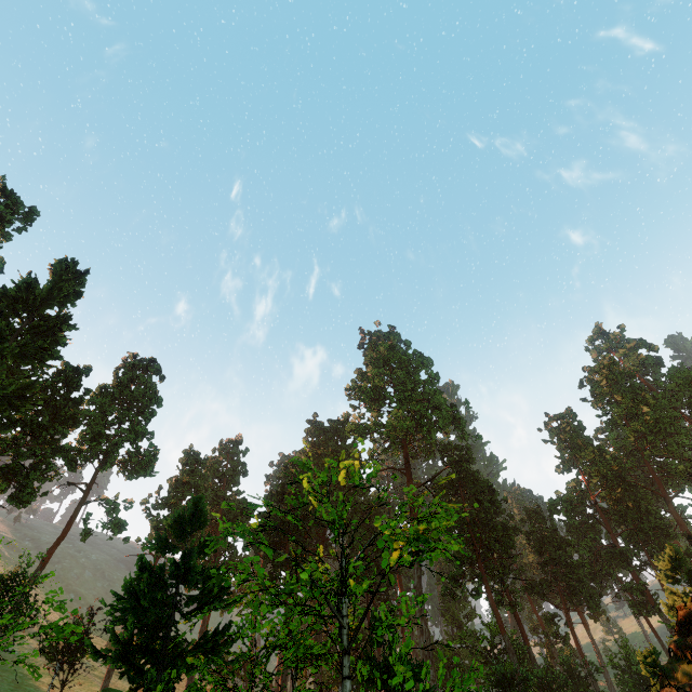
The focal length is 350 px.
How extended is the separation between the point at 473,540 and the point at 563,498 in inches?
700

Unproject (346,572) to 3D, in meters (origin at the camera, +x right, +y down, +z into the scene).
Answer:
(0.02, 9.73, 14.86)

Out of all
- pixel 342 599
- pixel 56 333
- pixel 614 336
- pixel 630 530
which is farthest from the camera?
pixel 614 336

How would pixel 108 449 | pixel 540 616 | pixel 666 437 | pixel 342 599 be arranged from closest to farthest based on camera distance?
pixel 342 599
pixel 108 449
pixel 666 437
pixel 540 616

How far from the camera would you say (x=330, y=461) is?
18.4m

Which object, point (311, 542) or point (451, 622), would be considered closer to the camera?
point (311, 542)

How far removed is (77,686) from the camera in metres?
35.5

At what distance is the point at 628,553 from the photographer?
42.8 metres

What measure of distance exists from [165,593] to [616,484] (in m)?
56.0

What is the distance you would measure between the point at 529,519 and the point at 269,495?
4065cm

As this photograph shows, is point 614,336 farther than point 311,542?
Yes

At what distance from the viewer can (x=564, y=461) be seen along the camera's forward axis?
185 feet

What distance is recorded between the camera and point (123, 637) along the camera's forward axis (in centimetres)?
1753

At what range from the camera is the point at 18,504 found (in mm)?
27344

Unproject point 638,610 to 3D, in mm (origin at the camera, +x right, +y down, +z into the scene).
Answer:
(37035, 33475, 43812)

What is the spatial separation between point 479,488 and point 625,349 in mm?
45045

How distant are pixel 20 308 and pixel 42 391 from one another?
26.3ft

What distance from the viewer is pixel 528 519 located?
177ft

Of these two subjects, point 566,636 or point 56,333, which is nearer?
point 56,333

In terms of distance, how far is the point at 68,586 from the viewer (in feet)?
254

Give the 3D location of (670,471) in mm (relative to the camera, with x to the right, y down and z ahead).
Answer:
(44341, 17191, 47219)

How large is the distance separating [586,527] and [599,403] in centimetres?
1911

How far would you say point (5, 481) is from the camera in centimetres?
2995
